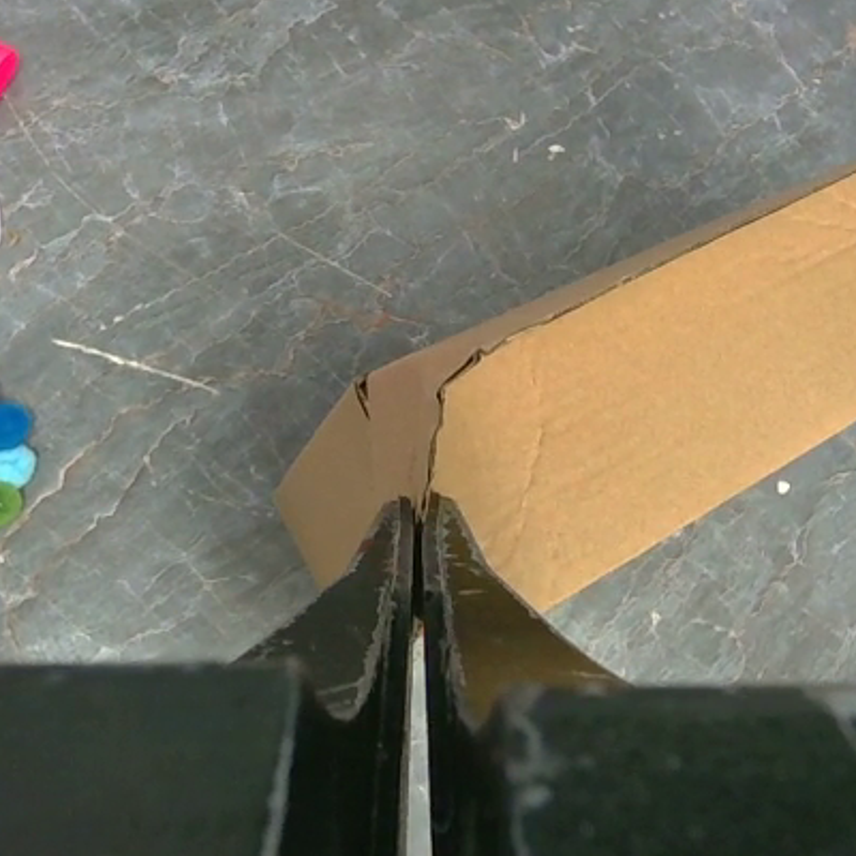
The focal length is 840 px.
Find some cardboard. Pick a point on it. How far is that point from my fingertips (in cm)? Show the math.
Where the fingertips would meet: pixel (419, 512), depth ≈ 14.9 cm
Cardboard: pixel (591, 420), depth ≈ 18.9 cm
Ahead = object depth - fingertip depth = 18.9 - 14.9 = 4.0 cm
Right of the fingertips ≈ 3.8 cm
Down from the fingertips ≈ -1.6 cm
Straight-line distance = √(ahead² + right² + down²) = √(4.0² + 3.8² + (-1.6)²) = 5.7 cm
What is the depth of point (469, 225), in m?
0.400
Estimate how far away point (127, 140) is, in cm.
36.3
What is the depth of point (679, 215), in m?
0.435
